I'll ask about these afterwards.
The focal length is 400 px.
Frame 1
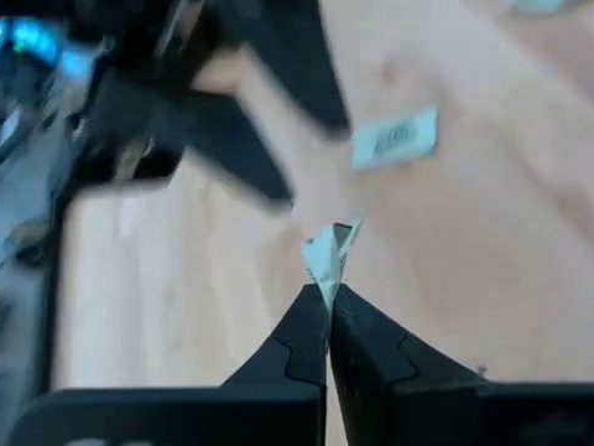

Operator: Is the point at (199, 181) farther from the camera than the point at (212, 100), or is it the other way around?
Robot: The point at (199, 181).
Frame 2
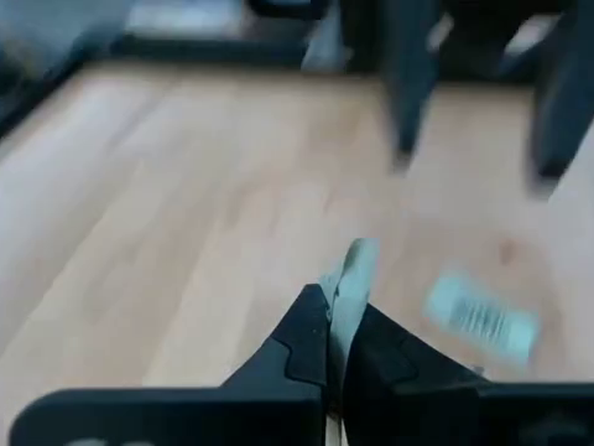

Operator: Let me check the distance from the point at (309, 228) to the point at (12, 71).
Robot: 390 mm.
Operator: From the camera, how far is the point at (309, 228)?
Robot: 298 mm.
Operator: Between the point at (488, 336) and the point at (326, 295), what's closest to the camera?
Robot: The point at (326, 295).
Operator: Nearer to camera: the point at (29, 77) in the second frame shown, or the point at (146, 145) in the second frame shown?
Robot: The point at (146, 145) in the second frame shown.
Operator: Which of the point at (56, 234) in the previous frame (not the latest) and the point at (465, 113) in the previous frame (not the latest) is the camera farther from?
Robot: The point at (56, 234) in the previous frame (not the latest).
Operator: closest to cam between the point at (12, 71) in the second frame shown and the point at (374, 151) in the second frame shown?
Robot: The point at (374, 151) in the second frame shown.
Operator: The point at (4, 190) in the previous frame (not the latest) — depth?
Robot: 3686 mm.
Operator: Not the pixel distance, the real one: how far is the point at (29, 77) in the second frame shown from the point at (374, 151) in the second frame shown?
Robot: 385 mm.
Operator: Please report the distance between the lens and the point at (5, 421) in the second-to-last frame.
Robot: 2194 mm.
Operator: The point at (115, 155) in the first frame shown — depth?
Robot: 181 mm.
